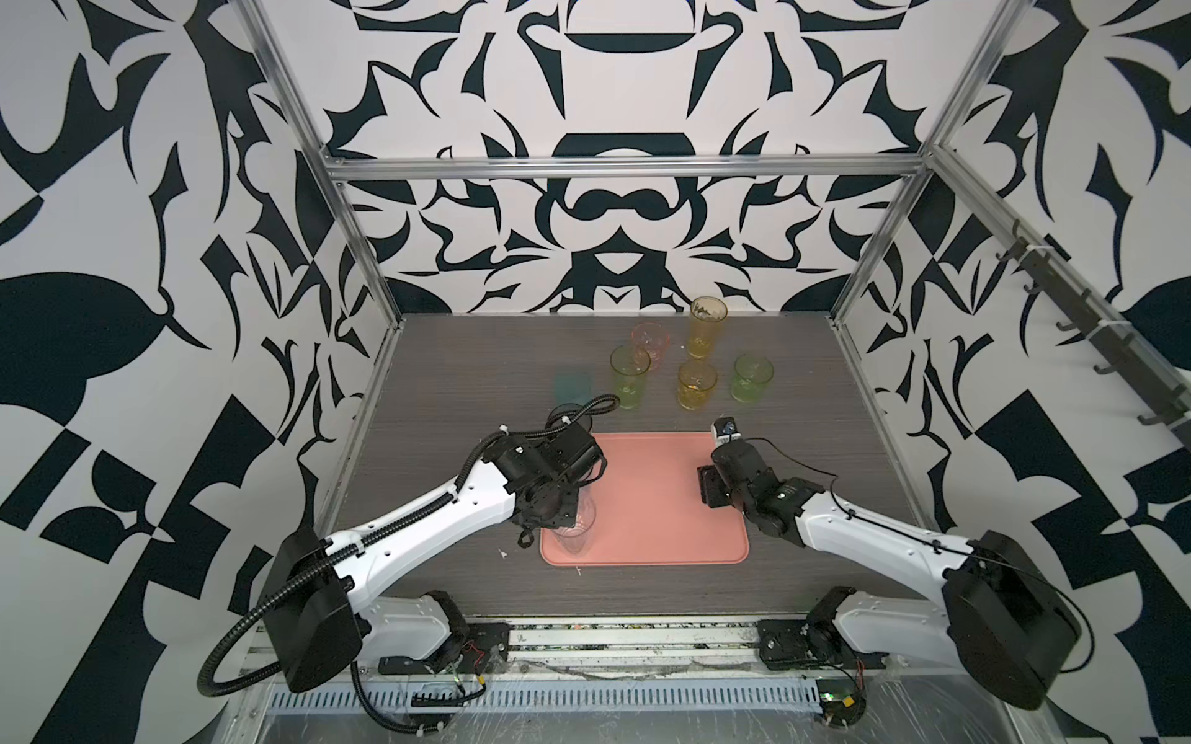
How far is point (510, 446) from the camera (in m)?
0.554
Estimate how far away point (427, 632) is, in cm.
60.6
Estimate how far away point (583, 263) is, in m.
1.169
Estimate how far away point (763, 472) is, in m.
0.681
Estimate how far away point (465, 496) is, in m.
0.494
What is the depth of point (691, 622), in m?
0.791
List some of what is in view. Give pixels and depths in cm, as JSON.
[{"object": "tall amber glass", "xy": [704, 335], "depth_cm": 116.6}, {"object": "small circuit board", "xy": [842, 705], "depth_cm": 71.4}, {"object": "short amber glass", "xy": [693, 392], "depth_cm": 108.3}, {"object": "white cable duct", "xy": [637, 699], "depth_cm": 71.6}]
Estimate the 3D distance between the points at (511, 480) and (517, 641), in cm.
40.4
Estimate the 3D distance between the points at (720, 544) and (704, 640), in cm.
16.0
